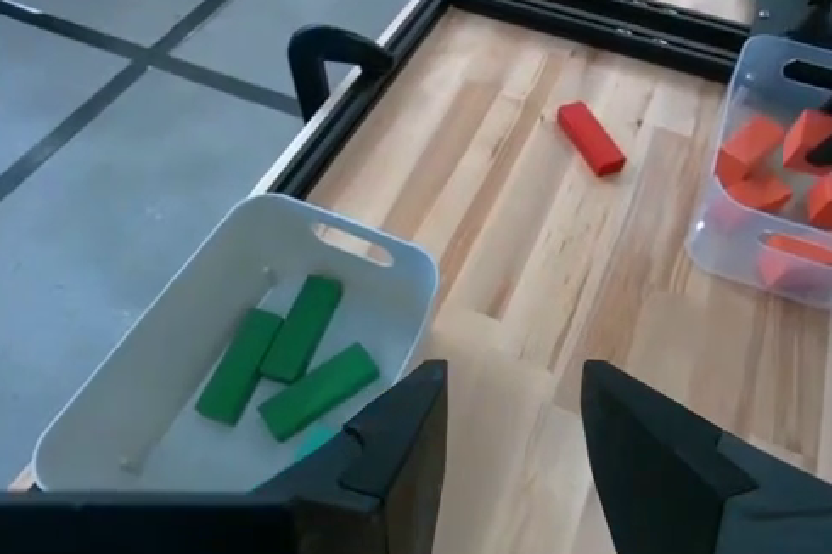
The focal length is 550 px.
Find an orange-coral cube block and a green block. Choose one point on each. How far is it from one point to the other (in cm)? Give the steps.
Orange-coral cube block: pixel (815, 126), depth ≈ 37.2 cm
Green block: pixel (343, 374), depth ≈ 34.9 cm
Offset in the image plane ≈ 35.6 cm
Depth offset = 37.2 − 34.9 = 2.3 cm
Straight-line distance = √(offset in the image plane² + depth offset²) = √(35.6² + 2.3²) = 35.7 cm
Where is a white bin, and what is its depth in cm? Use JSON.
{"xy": [128, 439], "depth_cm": 31.2}
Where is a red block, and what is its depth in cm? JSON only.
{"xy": [600, 152], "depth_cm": 46.2}
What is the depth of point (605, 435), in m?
0.093
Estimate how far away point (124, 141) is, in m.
1.592
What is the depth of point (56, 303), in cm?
132.0
